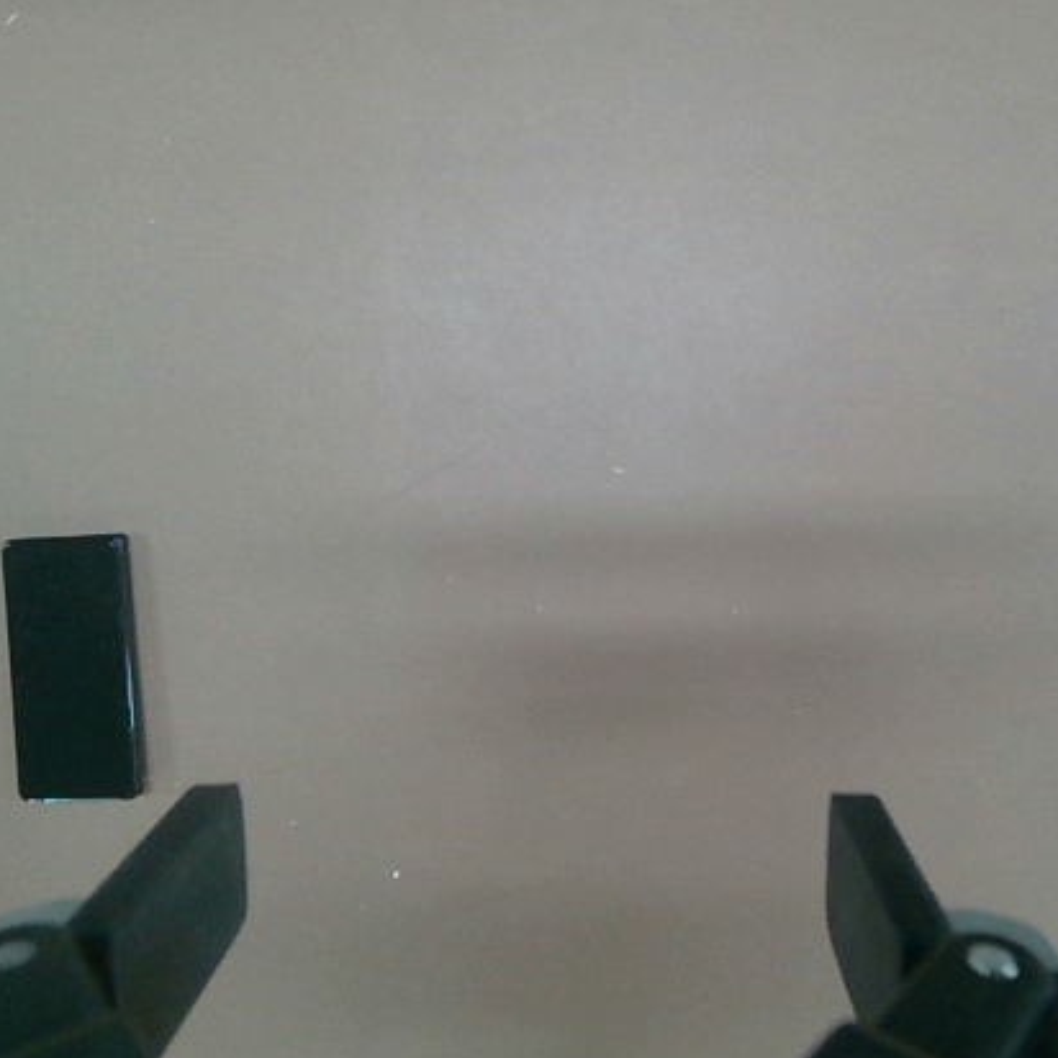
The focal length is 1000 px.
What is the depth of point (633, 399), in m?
0.575
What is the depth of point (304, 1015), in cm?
59.9
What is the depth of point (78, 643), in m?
0.579
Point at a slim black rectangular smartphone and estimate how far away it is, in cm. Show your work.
Pixel: (73, 643)
Endpoints: (64, 538), (83, 797)
Size in pixels = √((83 - 64)² + (797 - 538)²) = 260 px
Actual size ≈ 15.4 cm
Depth = focal length × actual size / size in pixels = 1000 × 15.4 / 260 = 59.2 cm
